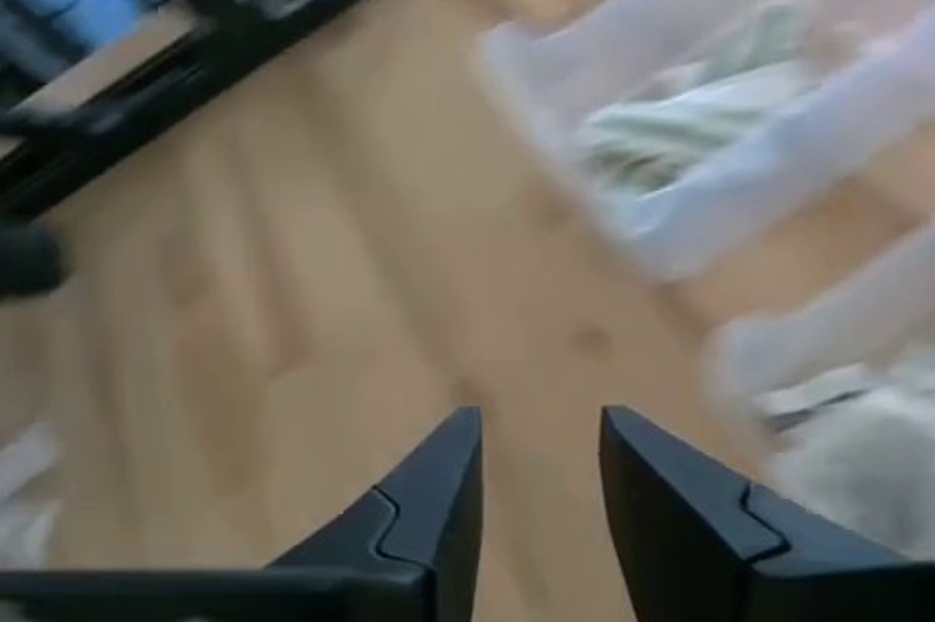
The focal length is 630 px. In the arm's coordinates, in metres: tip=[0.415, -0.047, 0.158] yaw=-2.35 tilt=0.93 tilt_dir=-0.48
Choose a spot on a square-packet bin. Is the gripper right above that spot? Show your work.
Square-packet bin: at (563, 74)
Where the gripper would land: (677, 573)
Offset right in the image ≈ -0.020 m
Offset up in the image ≈ 0.245 m
Image right, in the arm's axes = (cos(yaw), sin(yaw)) = (cos(-2.35), sin(-2.35)) = (-0.703, -0.711)
Image up, in the arm's axes = (-sin(yaw), cos(yaw)) = (0.711, -0.703)
Move = offset right · image right + offset up · image up = -0.020 · (-0.703, -0.711) + 0.245 · (0.711, -0.703) = (0.188, -0.158) m
Target = tip + move = (0.415, -0.047) + (0.188, -0.158) = (0.603, -0.205) m
Length of the move = √(0.188² + (-0.158)²) = 0.246 m
Lined up (within 0.02 m)? 0.246 ≥ 0.02, so no
